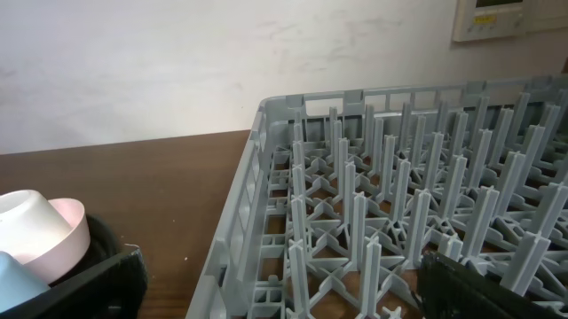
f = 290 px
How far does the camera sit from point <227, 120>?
Approx. 621 mm.
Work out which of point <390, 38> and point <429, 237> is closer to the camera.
Point <429, 237>.
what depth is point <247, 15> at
Approx. 521 mm.
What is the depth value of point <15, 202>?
Approx. 299 mm.
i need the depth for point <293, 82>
Approx. 580 mm.
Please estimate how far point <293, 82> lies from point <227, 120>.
Approx. 161 mm.
